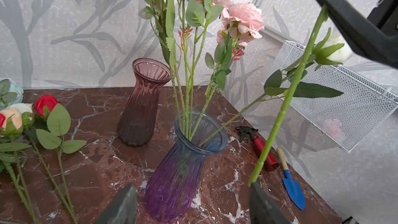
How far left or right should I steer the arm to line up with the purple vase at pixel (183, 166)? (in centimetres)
1.2 cm to the left
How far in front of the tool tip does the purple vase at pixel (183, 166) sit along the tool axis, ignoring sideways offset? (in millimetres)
173 mm
